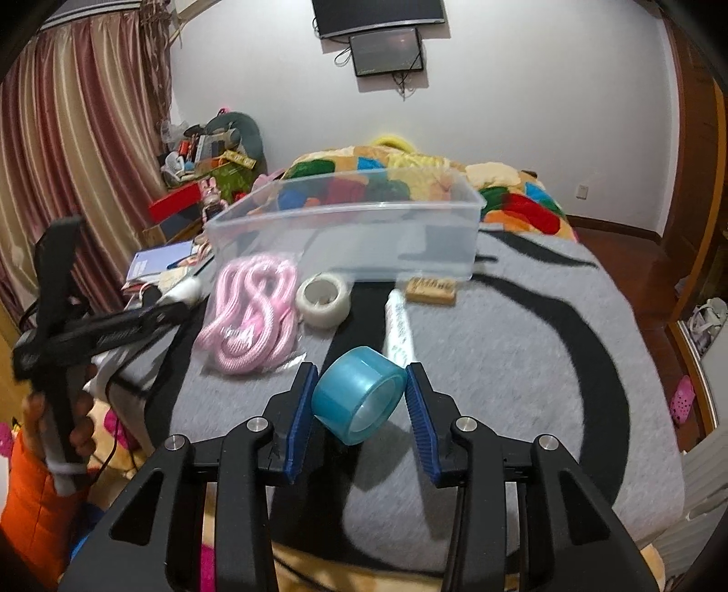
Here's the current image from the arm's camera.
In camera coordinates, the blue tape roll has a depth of 10cm.
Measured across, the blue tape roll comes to 4cm.
